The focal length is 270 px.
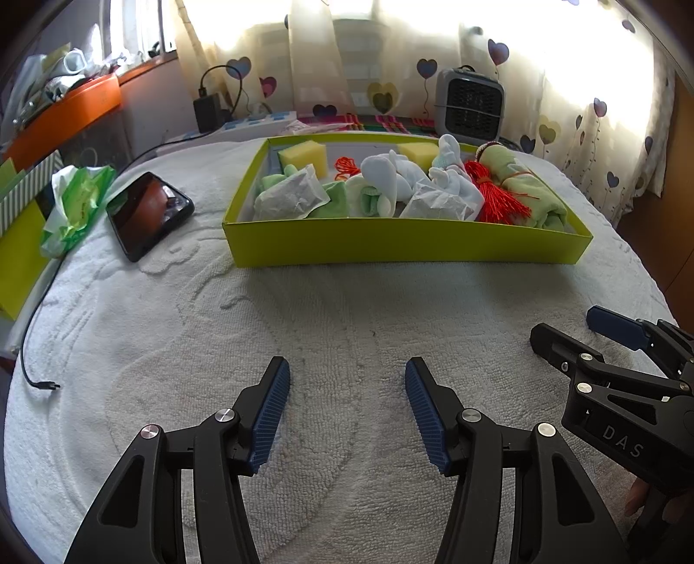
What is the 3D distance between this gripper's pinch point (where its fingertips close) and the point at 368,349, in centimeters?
1.4

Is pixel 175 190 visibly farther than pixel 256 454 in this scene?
Yes

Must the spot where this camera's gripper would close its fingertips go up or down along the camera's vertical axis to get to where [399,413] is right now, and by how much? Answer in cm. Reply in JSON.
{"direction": "down", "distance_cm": 1.8}

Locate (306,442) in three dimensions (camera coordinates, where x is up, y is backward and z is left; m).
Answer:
(-0.063, -0.101, 0.017)

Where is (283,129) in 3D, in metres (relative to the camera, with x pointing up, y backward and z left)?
(0.240, -0.327, 0.090)

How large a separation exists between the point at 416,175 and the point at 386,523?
213 millimetres

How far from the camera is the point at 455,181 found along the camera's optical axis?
6.75 inches

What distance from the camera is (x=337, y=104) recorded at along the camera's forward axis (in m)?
0.420

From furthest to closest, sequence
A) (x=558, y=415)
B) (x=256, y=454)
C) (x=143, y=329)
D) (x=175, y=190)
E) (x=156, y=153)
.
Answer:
(x=156, y=153)
(x=175, y=190)
(x=143, y=329)
(x=558, y=415)
(x=256, y=454)

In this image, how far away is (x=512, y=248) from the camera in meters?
0.157

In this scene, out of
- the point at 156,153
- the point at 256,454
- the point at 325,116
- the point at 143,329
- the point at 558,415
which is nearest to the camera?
the point at 256,454

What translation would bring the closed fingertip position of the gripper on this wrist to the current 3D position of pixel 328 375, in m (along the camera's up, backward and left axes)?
(-0.003, 0.009, 0.008)

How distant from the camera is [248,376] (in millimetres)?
119

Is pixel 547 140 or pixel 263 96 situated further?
pixel 547 140

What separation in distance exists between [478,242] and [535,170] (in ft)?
0.960

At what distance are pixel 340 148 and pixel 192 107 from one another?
0.395m

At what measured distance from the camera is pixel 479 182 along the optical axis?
19.8 cm

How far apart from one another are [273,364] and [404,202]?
138mm

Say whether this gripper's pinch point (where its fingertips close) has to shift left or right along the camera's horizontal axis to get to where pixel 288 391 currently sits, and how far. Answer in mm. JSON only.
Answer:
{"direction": "left", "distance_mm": 26}

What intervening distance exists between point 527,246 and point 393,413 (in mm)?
145

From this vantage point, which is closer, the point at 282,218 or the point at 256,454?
the point at 256,454

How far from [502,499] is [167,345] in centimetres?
19.0

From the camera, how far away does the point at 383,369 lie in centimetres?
12.4

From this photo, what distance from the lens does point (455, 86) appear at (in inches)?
11.55

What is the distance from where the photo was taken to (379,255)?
0.160 metres

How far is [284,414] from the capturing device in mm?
109

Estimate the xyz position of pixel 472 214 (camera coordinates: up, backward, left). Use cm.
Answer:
(5.8, -17.2, -9.1)
